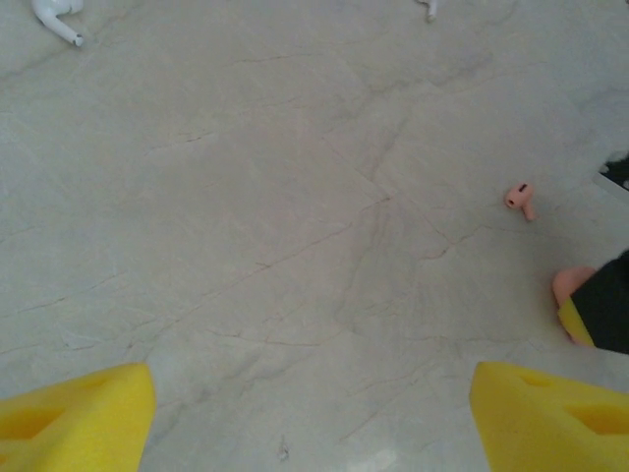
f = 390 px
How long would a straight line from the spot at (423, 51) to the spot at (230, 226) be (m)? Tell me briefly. Around 0.22 m.
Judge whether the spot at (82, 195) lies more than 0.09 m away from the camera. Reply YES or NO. YES
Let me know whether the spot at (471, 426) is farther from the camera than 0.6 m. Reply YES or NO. NO
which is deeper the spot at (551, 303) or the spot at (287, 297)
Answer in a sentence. It would be the spot at (551, 303).
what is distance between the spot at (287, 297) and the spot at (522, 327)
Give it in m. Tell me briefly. Straight line: 0.18 m.
